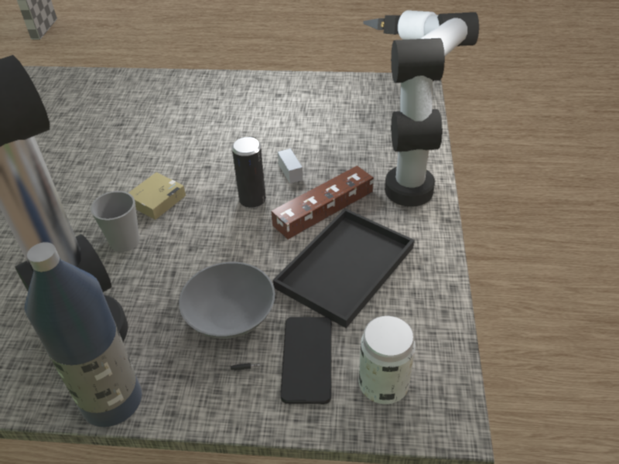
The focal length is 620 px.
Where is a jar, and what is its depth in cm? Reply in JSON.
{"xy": [386, 359], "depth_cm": 80.5}
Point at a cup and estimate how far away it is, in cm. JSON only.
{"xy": [121, 226], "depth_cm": 106.3}
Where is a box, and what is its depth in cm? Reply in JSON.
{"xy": [157, 195], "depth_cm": 118.2}
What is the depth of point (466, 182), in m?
2.508
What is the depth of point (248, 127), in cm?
138.5
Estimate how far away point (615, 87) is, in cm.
299.4
